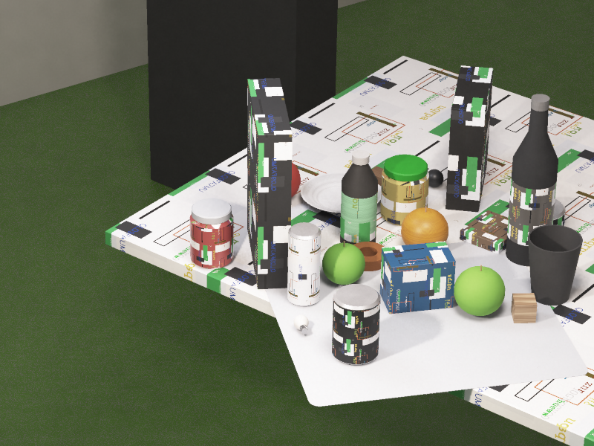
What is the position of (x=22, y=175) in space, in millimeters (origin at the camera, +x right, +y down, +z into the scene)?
(-724, -124, 5601)

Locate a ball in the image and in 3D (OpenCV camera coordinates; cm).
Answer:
[435, 178], at (24.9, -7.9, 381.7)

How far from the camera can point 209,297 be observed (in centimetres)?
509.8

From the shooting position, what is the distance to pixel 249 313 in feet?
16.537

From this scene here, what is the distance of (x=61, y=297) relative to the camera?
5088mm

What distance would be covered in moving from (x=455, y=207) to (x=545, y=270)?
1.132ft

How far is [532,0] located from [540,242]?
10.495 feet

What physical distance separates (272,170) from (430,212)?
33.3 cm

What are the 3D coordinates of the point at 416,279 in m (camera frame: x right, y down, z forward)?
(0.193, 0.091, 3.447)

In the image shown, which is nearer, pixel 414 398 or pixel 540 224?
pixel 540 224

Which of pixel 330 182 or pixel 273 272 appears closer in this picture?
pixel 273 272

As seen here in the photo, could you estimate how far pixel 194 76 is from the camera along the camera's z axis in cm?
532.8

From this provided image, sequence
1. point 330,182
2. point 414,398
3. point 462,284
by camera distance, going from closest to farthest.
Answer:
point 462,284
point 330,182
point 414,398

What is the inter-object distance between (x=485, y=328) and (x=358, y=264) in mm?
240

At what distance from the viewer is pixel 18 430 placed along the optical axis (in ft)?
15.170

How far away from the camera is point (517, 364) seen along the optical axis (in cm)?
335.0

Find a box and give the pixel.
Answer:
(417,277)

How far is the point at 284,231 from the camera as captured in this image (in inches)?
136.95

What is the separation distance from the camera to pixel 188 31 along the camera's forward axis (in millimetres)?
5279
